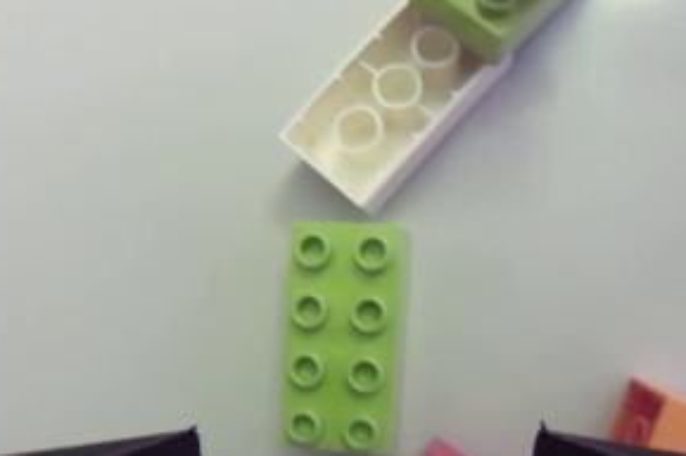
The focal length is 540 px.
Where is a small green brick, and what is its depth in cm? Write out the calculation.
Position in the image: (347, 260)
Opposite edges: (336, 450), (349, 224)
Span in pixels = √((349 - 336)² + (450 - 224)²) = 226 px
True span ≈ 6.1 cm
Depth = focal length · true span / span in pixels = 540 · 6.1 / 226 = 14.6 cm
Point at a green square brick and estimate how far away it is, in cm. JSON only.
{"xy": [485, 8], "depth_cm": 10.9}
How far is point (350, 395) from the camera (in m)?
0.144
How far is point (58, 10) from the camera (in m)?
0.181
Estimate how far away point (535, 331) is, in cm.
15.3
